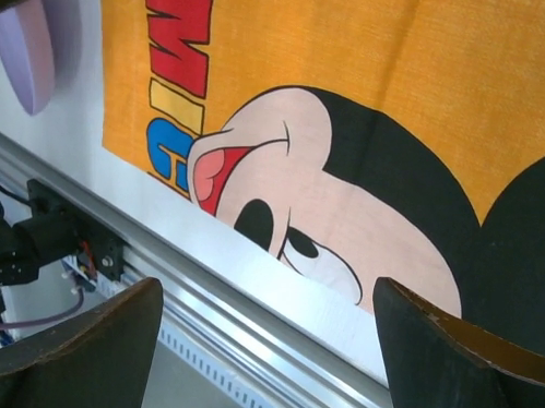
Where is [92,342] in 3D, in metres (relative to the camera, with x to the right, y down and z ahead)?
(-0.038, 0.029, 0.090)

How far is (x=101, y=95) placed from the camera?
1.437ft

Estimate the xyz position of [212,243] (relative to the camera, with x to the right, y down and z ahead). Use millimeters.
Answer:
(-57, 38, 409)

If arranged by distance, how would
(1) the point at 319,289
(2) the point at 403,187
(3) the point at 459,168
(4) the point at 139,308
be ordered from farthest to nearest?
(1) the point at 319,289
(2) the point at 403,187
(3) the point at 459,168
(4) the point at 139,308

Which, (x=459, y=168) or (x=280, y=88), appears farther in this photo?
(x=280, y=88)

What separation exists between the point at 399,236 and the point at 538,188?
0.288 ft

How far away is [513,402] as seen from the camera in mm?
62

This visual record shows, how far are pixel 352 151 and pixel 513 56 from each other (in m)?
0.11

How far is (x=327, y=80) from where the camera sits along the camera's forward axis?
279mm

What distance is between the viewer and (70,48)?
0.44 m

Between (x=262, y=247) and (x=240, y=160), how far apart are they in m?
0.08

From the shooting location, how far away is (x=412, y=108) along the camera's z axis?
252 millimetres

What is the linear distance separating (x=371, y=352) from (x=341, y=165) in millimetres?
154

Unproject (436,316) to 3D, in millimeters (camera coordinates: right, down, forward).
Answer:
(41, 28, 104)

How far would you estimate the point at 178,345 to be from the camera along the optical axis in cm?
50.9

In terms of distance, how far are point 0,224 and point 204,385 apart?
0.991ft

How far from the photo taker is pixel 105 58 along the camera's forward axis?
0.41 metres

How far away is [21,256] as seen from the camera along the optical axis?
0.48m

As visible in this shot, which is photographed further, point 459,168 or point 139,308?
point 459,168

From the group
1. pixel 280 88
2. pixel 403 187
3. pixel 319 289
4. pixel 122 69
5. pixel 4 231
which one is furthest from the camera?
pixel 4 231

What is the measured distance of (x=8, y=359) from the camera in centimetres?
7.8

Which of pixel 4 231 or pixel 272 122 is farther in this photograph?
pixel 4 231

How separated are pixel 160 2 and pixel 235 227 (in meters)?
0.19
